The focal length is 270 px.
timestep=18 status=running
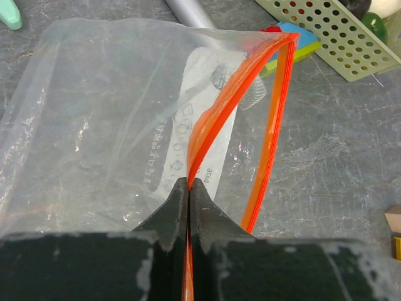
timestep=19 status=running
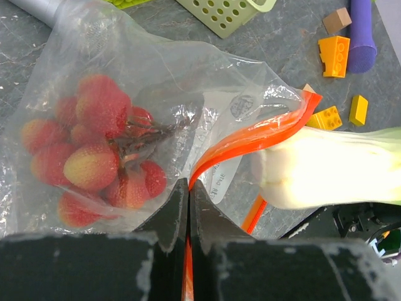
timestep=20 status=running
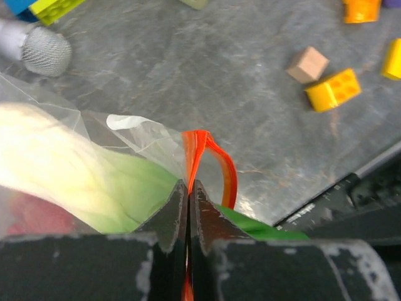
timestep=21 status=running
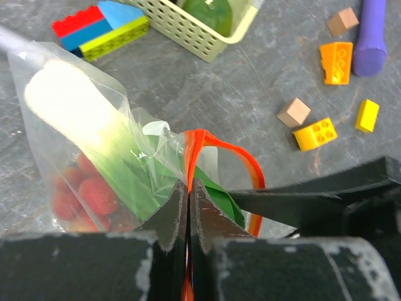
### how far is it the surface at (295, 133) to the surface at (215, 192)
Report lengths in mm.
253 millimetres

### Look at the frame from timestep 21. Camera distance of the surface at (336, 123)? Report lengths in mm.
454 millimetres

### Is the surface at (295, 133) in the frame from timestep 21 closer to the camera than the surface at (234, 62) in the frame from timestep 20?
Nope

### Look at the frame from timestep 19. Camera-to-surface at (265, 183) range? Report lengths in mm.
181 millimetres

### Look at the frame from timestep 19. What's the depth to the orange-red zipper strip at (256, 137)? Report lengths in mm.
133 millimetres

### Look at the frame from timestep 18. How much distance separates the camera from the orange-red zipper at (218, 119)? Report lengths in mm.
135 millimetres

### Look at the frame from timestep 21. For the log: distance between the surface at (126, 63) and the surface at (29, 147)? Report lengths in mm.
169 millimetres

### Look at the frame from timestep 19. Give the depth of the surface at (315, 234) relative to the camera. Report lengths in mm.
402 millimetres

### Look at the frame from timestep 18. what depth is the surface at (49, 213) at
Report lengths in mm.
269 millimetres

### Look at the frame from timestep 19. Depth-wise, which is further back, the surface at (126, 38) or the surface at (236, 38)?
The surface at (236, 38)

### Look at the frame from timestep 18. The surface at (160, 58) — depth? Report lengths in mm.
338 millimetres

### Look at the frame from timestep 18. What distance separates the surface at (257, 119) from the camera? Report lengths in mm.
356 millimetres

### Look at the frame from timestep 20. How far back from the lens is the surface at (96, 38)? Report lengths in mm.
301 millimetres

